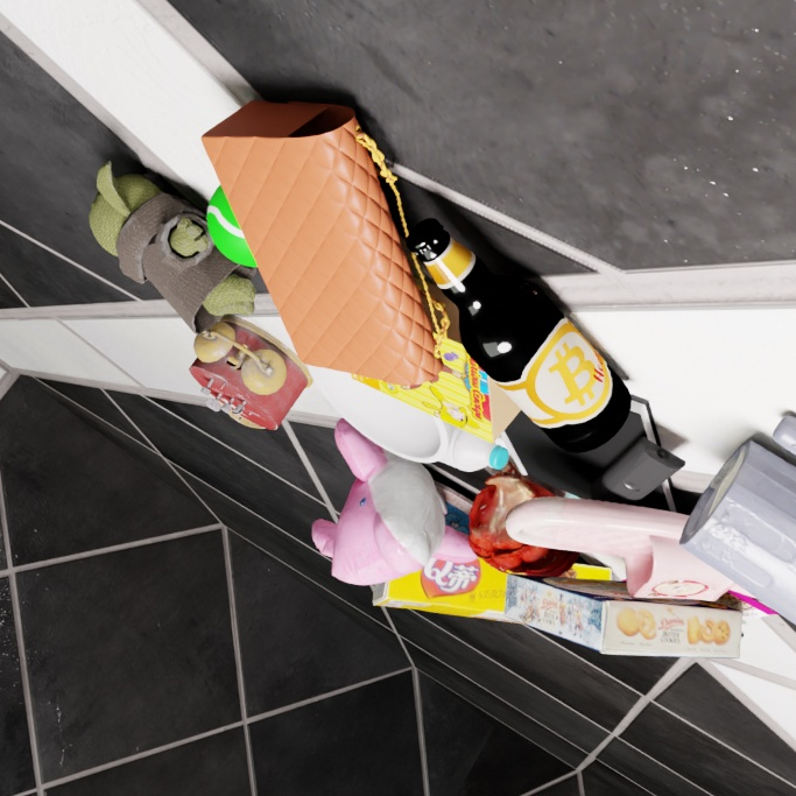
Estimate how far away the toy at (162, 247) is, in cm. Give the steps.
Endpoints: (96, 181), (254, 310)
Real span ≈ 16.6 cm
Span in the image = √((254 - 96)² + (310 - 181)²) = 204 px
Focal length ≈ 1070 px
Depth = focal length × real span / span in the image = 1070 × 16.6 / 204 = 87.1 cm
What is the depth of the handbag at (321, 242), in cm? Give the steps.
Endpoints: (273, 101), (386, 382)
Real span ≈ 18.5 cm
Span in the image = √((386 - 273)² + (382 - 101)²) = 303 px
Depth = focal length × real span / span in the image = 1070 × 18.5 / 303 = 65.3 cm
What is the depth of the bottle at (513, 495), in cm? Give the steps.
Endpoints: (473, 552), (576, 552)
Real span ≈ 9.3 cm
Span in the image = 576 - 473 = 103 px
Depth = focal length × real span / span in the image = 1070 × 9.3 / 103 = 96.6 cm
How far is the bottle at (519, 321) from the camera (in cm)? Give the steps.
Endpoints: (412, 223), (613, 437)
Real span ≈ 17.7 cm
Span in the image = √((613 - 412)² + (437 - 223)²) = 294 px
Depth = focal length × real span / span in the image = 1070 × 17.7 / 294 = 64.4 cm
